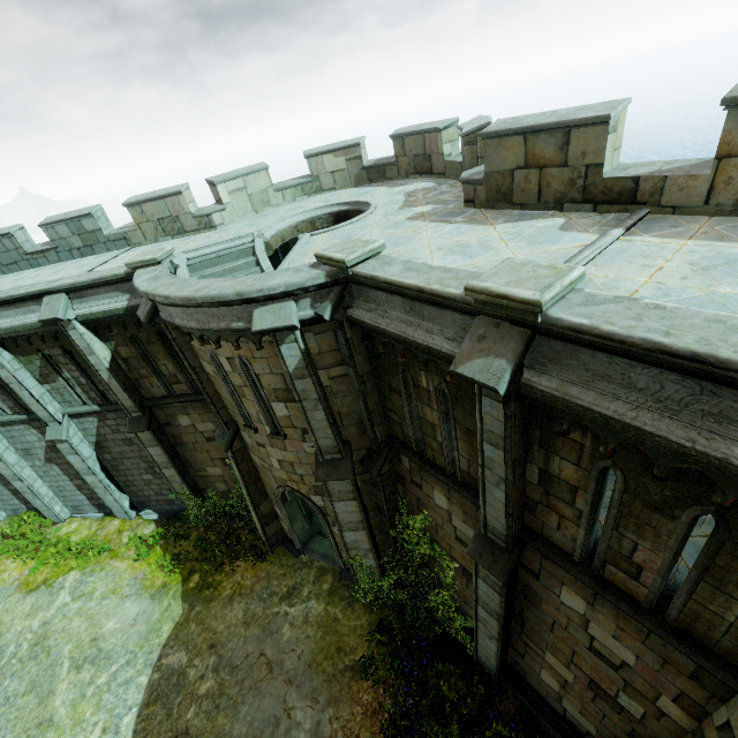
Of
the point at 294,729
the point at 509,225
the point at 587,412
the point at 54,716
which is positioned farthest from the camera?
the point at 54,716

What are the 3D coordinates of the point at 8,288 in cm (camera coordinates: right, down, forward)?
(-1116, -248, 1143)

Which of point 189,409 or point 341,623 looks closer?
point 341,623

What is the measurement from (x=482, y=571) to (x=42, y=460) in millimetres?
17980

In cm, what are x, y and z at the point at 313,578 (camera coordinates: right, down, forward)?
(-195, 728, 1284)

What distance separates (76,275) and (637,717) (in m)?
16.8

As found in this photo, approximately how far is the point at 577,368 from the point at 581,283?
3.98 feet

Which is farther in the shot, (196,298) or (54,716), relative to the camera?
(54,716)

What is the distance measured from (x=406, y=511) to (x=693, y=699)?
241 inches

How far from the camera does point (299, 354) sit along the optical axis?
7543 mm

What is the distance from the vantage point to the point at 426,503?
30.7 ft

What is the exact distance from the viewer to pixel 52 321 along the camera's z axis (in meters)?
10.6

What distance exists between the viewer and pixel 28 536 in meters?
16.2

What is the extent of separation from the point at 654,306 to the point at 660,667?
5.78 meters

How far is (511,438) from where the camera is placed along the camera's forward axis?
5109 millimetres

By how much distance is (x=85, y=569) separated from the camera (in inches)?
569

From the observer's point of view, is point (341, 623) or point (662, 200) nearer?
point (662, 200)

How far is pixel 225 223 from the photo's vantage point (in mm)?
13195

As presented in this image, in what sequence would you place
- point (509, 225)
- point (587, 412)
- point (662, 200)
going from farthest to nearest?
point (509, 225)
point (662, 200)
point (587, 412)

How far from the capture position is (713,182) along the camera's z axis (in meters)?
5.17

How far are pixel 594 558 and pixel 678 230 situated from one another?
516 centimetres

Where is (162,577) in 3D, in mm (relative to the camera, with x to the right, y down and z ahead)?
(-7752, 7796, 13820)

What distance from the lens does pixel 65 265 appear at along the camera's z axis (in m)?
13.4
